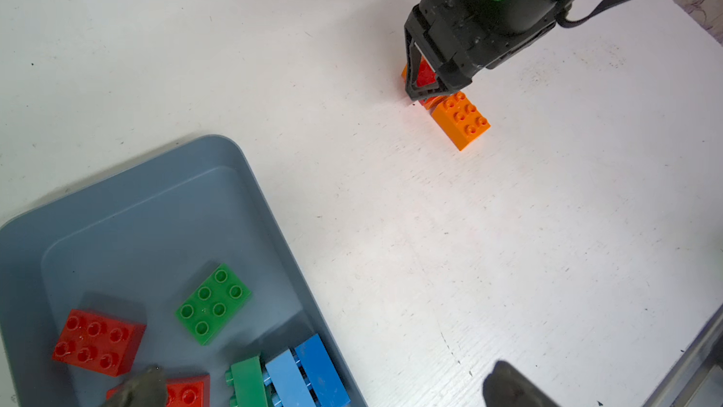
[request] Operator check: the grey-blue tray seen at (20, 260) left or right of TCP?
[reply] left
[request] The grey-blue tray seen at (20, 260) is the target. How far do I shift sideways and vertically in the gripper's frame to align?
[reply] 229 millimetres to the left, 62 millimetres down
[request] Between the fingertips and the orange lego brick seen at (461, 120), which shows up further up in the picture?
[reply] the orange lego brick seen at (461, 120)
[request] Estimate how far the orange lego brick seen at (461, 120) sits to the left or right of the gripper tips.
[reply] 132 millimetres to the right
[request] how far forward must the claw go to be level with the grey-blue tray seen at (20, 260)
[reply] approx. 133 millimetres
